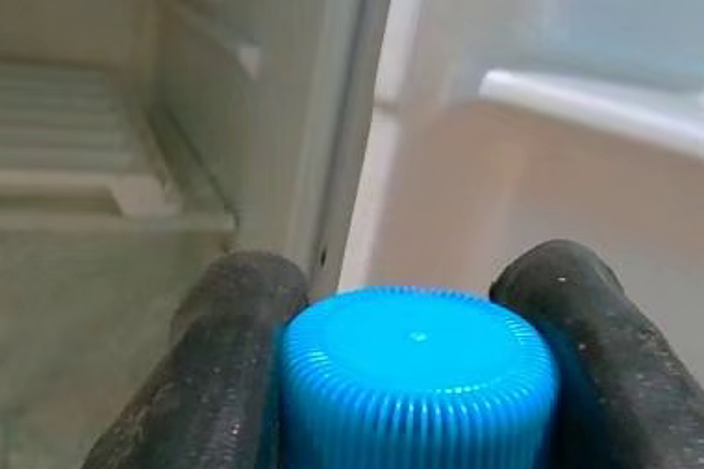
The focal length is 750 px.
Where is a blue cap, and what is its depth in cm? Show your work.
Location: (417, 416)
Edge pixels: (283, 415), (551, 427)
Size in the image = √((551 - 283)² + (427 - 415)²) = 268 px
True size ≈ 2.5 cm
Depth = focal length × true size / size in the image = 750 × 2.5 / 268 = 7.0 cm
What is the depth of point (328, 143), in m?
0.320
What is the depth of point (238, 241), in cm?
46.0
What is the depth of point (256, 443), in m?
0.065
